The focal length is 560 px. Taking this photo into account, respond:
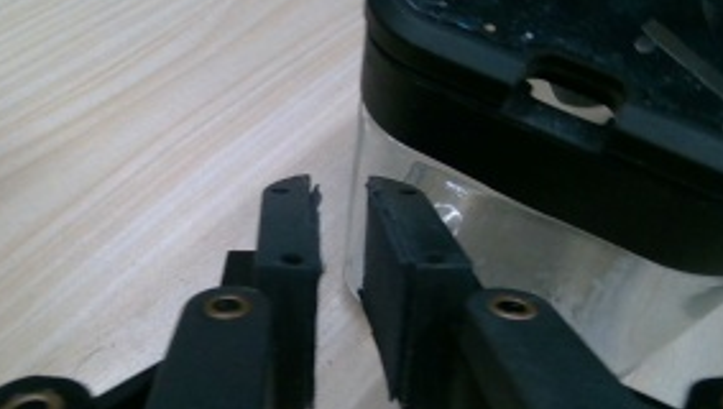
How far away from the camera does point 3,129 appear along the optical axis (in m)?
0.180

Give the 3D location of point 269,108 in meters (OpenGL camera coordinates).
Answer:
(-0.033, 0.034, -0.198)

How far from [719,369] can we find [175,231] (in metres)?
0.152

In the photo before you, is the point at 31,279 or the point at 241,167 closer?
the point at 31,279

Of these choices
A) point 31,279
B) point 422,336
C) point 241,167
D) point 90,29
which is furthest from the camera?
point 90,29

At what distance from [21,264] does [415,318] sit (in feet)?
0.419

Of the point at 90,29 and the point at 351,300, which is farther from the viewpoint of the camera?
the point at 90,29

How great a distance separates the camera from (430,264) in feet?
0.249

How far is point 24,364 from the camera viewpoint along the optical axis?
0.132 metres

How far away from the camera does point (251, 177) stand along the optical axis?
6.96 inches

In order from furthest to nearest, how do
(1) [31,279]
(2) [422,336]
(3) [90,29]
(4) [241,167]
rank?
(3) [90,29]
(4) [241,167]
(1) [31,279]
(2) [422,336]

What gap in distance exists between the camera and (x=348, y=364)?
0.465ft

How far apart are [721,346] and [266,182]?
13.5cm

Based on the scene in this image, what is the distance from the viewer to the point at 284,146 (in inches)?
7.34

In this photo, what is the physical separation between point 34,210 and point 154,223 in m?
0.038

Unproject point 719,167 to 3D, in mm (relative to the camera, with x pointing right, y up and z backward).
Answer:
(49, 5, -81)

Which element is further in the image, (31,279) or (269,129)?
(269,129)

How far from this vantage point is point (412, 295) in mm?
76

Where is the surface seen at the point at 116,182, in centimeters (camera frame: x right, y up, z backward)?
(-7.9, 0.7, -17.1)

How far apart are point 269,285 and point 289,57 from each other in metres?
0.157

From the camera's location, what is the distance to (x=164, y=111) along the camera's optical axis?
0.192m

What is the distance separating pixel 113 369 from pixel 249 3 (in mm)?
165

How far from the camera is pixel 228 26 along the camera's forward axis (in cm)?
22.6
